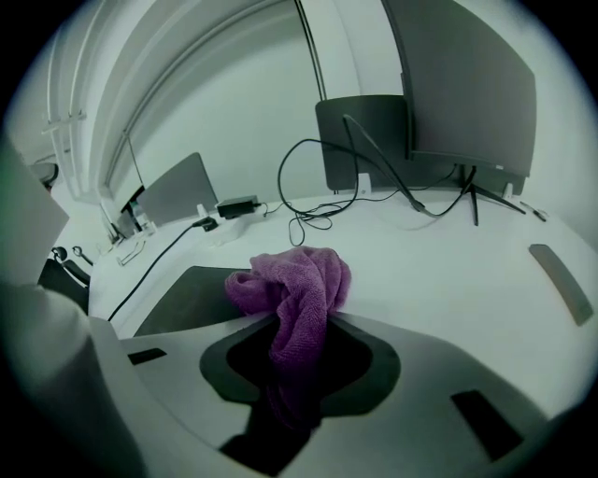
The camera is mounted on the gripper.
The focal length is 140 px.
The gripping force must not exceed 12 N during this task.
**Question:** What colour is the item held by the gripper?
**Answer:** Purple

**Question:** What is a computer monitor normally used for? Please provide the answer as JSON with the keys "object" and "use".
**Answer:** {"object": "computer monitor", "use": "displaying images and text from a computer"}

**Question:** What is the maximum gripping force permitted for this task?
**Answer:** 12 N

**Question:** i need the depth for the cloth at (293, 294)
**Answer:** Around 10.0 centimetres

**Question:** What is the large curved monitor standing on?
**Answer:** The large curved monitor is standing on the desk.

